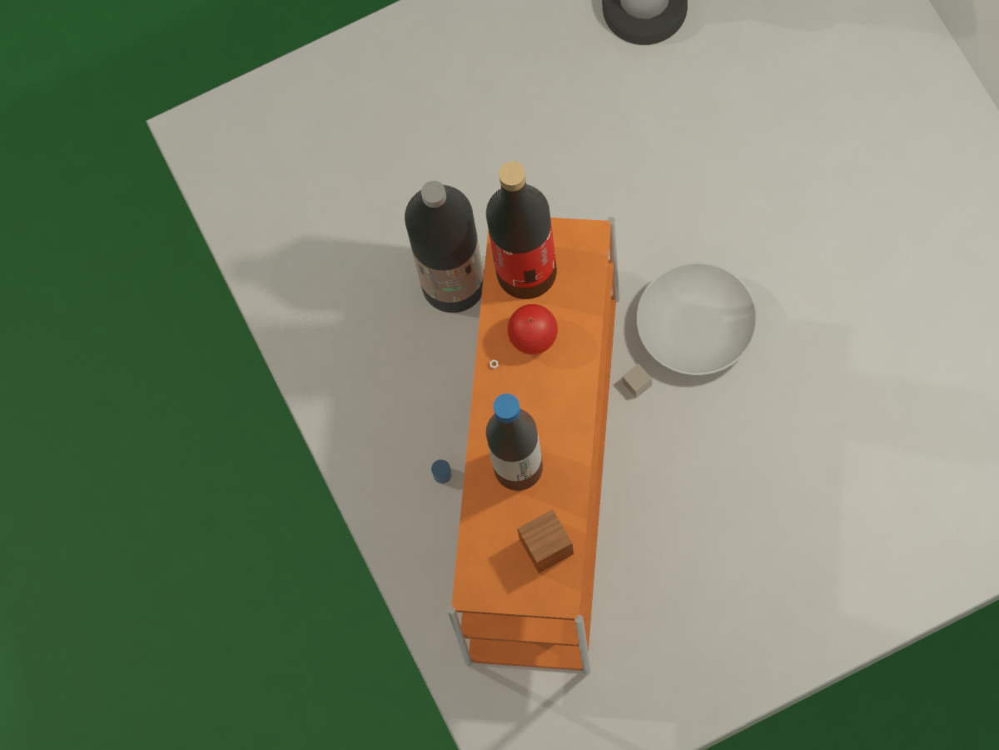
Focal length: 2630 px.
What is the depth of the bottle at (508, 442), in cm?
299.1
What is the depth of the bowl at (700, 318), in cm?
350.7
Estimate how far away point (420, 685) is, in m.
4.089
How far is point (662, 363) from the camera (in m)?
3.479
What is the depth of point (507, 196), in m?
3.031
